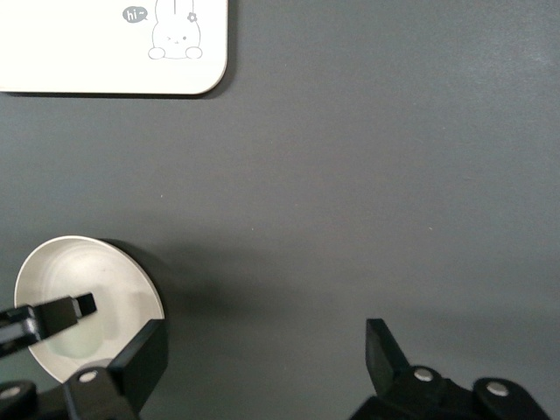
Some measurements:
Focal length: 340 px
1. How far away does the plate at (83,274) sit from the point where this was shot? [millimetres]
407mm
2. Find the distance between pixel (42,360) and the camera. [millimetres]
425mm
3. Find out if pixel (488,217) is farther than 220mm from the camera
yes
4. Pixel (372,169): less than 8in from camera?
no
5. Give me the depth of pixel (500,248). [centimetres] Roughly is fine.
31cm
